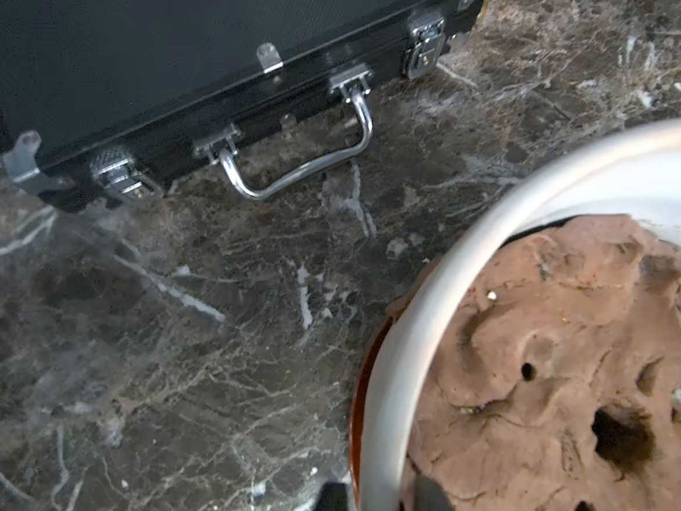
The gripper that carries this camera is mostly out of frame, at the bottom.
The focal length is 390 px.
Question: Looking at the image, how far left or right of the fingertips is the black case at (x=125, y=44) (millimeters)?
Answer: Left: 141 millimeters

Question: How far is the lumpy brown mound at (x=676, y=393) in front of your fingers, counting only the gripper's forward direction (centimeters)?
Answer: ~4.1 centimeters

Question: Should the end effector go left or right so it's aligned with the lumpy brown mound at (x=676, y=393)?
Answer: Right

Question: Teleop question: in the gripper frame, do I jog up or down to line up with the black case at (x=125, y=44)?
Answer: Up

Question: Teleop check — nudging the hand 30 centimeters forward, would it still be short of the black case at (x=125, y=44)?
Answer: Nope

